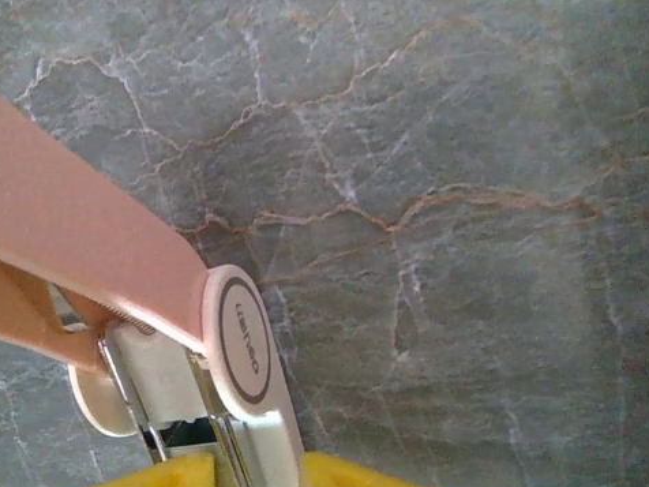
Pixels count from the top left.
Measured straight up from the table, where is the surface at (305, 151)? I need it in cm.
It's 0.0 centimetres up.
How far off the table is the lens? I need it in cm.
It's 9.3 centimetres up.
